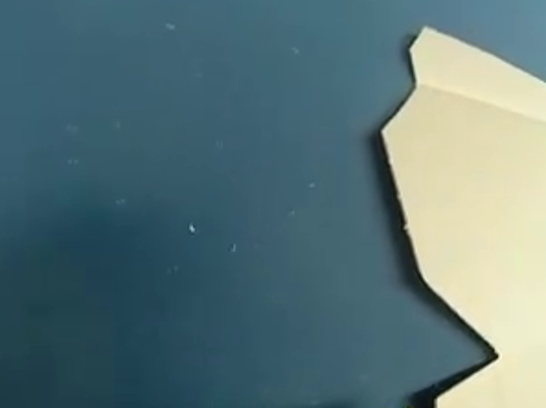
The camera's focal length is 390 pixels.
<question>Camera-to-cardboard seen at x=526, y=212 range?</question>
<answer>Maybe 18.3 centimetres.</answer>
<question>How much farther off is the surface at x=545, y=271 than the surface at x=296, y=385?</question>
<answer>Close to 6.1 centimetres.</answer>
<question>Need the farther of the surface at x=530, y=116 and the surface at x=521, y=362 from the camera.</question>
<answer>I think the surface at x=530, y=116.</answer>
